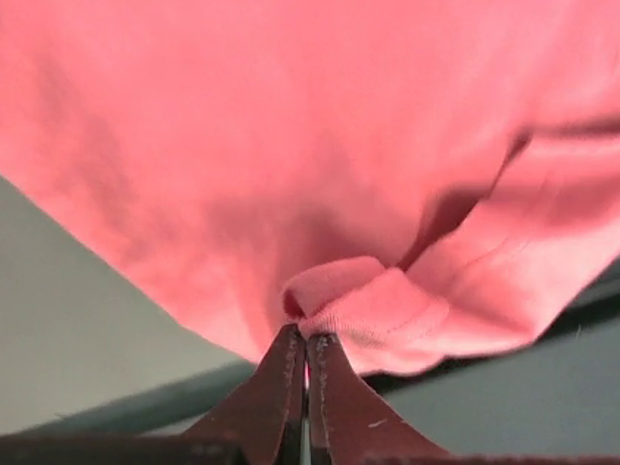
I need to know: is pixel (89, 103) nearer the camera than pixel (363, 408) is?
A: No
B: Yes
A
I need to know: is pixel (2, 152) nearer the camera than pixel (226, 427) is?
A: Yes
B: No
B
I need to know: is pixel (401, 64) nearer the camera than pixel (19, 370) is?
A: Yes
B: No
A
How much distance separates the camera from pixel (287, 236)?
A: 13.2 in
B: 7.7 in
B
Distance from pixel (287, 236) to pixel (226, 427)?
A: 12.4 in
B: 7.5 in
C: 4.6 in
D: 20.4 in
C
